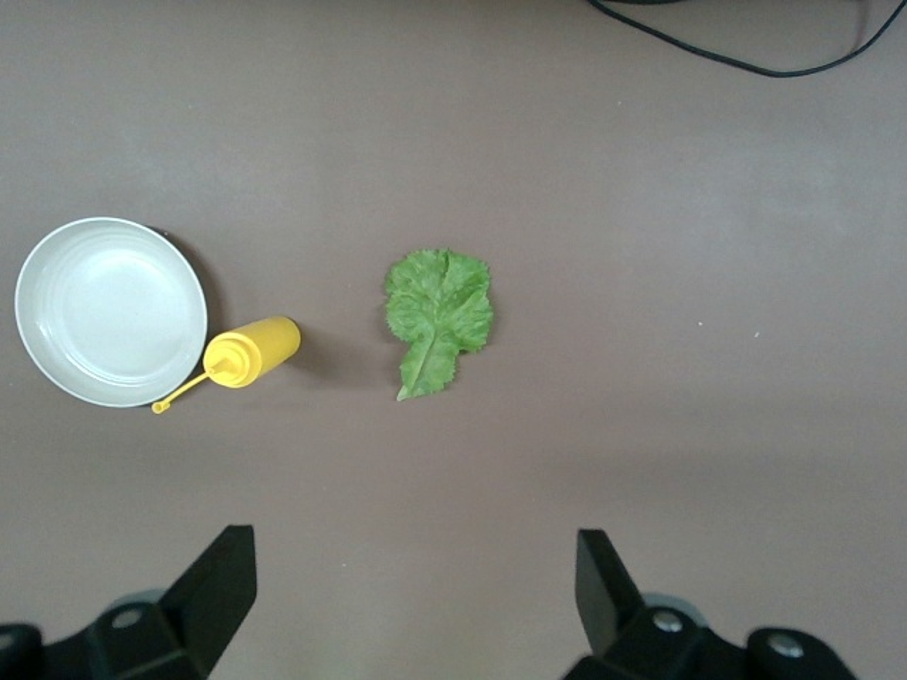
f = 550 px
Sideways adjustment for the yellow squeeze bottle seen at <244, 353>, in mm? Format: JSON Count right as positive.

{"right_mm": -160}

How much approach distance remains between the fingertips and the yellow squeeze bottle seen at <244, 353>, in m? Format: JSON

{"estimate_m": 0.288}

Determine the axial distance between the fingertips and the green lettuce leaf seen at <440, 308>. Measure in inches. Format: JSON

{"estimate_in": 16.4}

